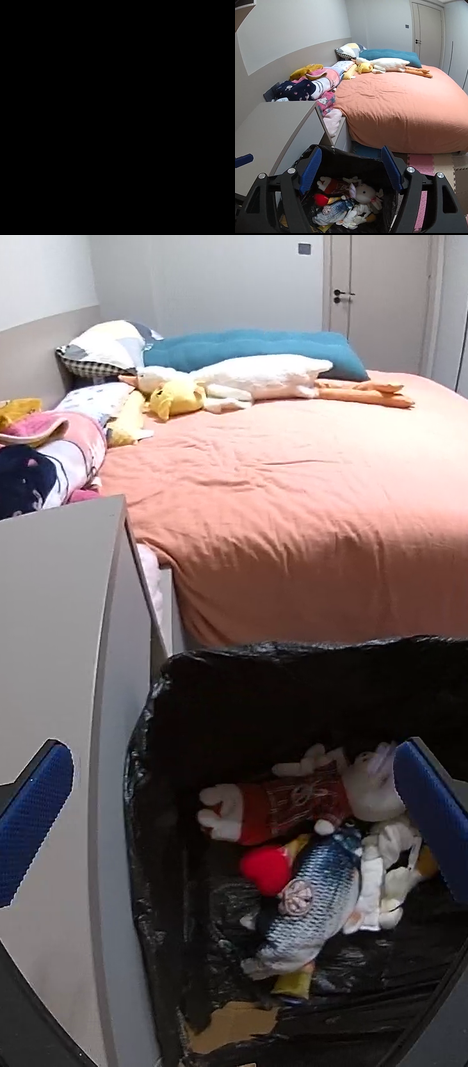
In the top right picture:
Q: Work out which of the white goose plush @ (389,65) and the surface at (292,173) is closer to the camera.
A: Should be the surface at (292,173).
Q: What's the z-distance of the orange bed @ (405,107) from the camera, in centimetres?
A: Depth: 78.1 centimetres.
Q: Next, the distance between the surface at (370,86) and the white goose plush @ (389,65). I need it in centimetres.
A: ~52.8 centimetres
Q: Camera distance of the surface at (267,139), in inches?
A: Estimated at 12.0 inches.
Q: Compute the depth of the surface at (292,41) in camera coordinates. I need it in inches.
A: 28.5 inches.
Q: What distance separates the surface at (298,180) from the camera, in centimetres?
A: Looks like 6.5 centimetres.
